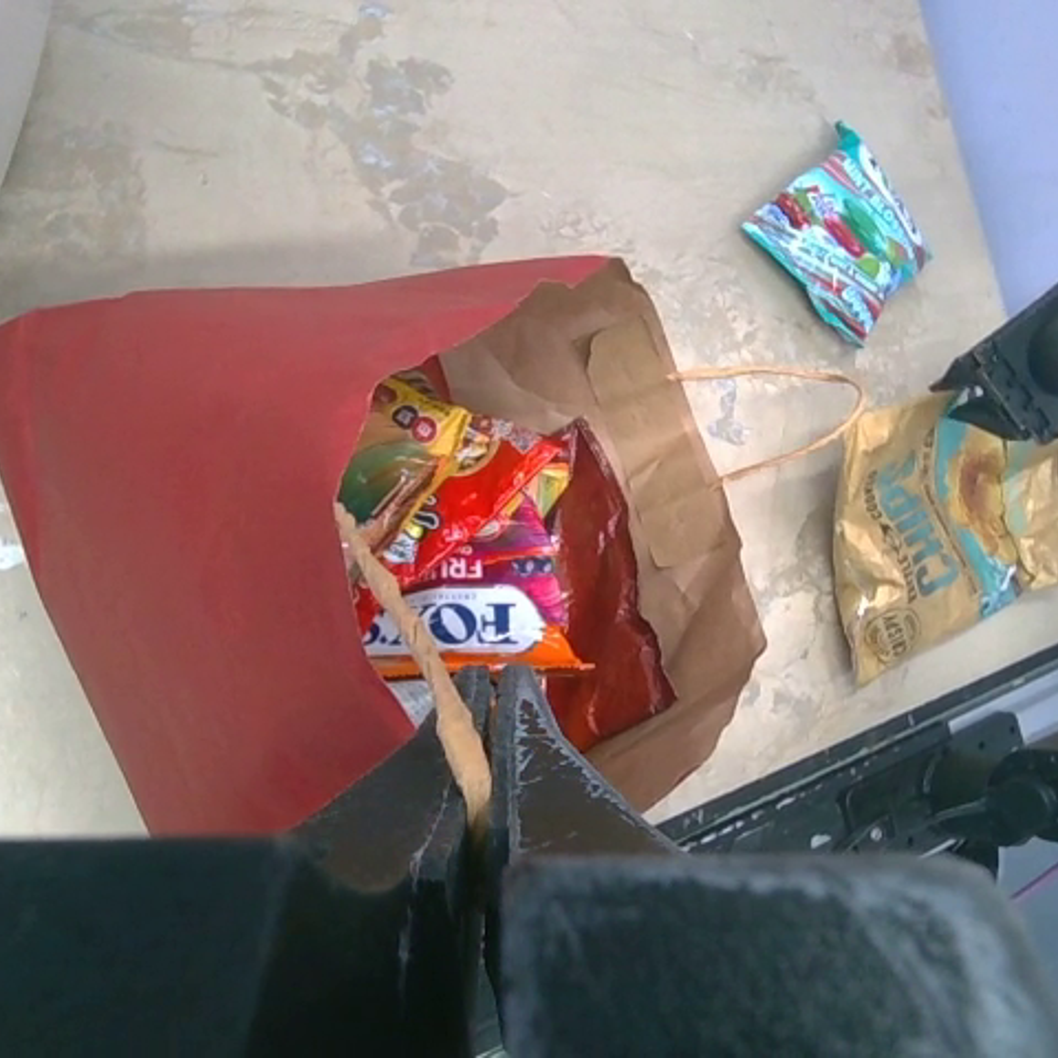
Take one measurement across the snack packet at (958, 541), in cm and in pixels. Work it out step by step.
Actual size: about 18.0 cm
Edges: (942, 396), (968, 626)
Apparent size = sqrt((968 - 942)^2 + (626 - 396)^2) = 231 px
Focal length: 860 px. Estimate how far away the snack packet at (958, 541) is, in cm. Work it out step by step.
Distance = focal length * actual size / apparent size = 860 * 18.0 / 231 = 67.0 cm
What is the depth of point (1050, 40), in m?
0.75
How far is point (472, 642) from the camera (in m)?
0.39
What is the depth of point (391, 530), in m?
0.38
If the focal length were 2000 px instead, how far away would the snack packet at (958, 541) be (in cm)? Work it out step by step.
Distance = focal length * actual size / apparent size = 2000 * 18.0 / 231 = 155.8 cm
